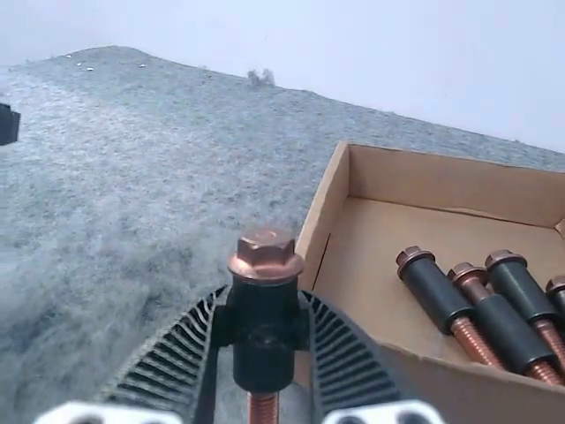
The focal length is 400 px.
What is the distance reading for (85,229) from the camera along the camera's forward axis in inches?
9.62

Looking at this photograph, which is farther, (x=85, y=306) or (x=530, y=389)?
(x=85, y=306)

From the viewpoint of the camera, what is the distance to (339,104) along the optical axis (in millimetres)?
472

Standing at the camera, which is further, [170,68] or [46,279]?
[170,68]

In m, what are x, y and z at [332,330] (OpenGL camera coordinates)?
(0.010, -0.030, -0.100)

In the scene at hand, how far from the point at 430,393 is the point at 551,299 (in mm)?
99

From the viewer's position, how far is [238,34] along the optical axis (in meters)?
0.521

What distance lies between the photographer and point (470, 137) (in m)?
0.401

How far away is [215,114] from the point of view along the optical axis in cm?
42.6

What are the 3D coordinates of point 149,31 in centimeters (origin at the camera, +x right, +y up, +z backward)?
(-21.5, 27.6, -60.9)

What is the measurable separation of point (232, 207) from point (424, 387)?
6.76 inches

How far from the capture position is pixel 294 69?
499 mm

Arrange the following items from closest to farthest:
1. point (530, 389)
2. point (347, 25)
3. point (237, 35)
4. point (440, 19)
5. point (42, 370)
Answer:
point (530, 389), point (42, 370), point (440, 19), point (347, 25), point (237, 35)

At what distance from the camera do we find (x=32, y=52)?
812 millimetres

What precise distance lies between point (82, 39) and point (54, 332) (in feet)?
2.253

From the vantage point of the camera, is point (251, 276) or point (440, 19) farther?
point (440, 19)

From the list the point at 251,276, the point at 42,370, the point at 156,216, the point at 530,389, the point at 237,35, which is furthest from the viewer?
the point at 237,35

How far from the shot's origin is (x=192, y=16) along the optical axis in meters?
0.550

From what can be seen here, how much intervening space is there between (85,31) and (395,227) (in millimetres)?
687

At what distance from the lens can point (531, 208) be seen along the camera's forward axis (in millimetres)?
261

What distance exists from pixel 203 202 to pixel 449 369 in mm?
192

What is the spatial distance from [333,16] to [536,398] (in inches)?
16.45

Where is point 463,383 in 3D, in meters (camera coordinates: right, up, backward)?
(0.057, -0.057, -0.133)
